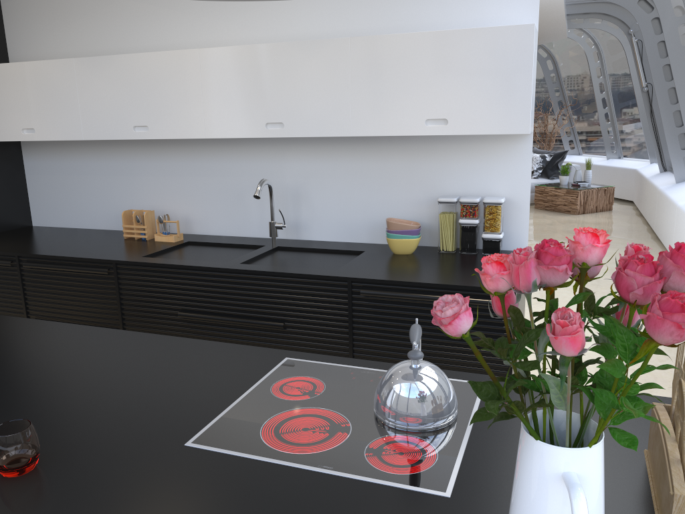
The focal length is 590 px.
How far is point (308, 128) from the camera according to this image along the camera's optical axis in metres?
3.33

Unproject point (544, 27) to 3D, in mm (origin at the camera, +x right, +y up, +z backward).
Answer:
(3063, 3480, -9010)

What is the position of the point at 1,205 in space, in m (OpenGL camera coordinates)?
(-2.54, 0.39, -4.41)

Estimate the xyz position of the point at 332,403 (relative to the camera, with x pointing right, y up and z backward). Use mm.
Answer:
(-28, -399, -1617)

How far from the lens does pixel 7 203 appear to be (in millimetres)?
4451

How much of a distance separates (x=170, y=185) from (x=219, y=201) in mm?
404

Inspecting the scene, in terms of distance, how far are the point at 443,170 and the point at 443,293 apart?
3.15 feet

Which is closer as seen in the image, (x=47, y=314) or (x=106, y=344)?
(x=106, y=344)

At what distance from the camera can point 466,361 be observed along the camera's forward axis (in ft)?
9.20

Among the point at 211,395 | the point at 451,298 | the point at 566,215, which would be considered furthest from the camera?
the point at 566,215

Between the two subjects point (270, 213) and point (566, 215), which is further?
point (566, 215)

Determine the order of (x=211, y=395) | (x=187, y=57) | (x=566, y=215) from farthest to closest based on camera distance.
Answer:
(x=566, y=215) → (x=187, y=57) → (x=211, y=395)

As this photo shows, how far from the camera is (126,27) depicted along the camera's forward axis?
399cm

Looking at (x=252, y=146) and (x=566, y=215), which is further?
(x=566, y=215)

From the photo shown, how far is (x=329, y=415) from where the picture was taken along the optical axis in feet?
5.08

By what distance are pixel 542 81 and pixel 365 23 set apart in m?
10.7

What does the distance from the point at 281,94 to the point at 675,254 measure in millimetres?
2834

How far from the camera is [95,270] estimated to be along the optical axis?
3464mm

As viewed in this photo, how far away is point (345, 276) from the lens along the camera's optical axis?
2.94m

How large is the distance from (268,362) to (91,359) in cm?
60

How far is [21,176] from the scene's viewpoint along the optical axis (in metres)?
4.56

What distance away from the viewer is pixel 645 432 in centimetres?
143

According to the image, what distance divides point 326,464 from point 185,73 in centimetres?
283
